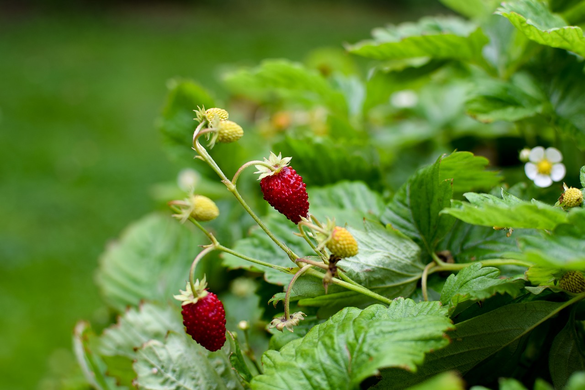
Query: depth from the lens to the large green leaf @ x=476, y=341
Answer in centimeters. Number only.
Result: 22.5
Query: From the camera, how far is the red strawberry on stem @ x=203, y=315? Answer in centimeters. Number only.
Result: 22.3
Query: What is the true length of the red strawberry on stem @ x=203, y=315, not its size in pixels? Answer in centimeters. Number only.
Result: 2.0
